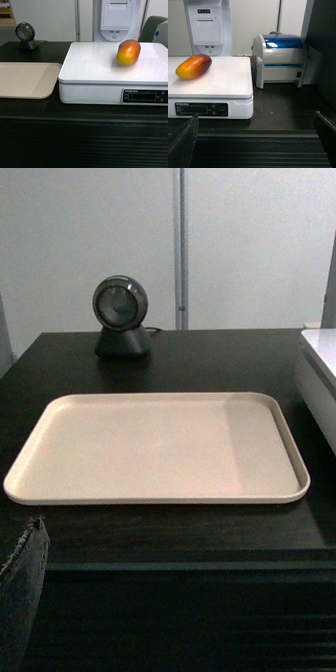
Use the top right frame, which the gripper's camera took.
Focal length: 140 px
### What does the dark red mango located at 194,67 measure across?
5.8cm.

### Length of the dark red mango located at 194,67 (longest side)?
10.6cm.

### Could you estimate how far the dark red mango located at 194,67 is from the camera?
37.7cm.

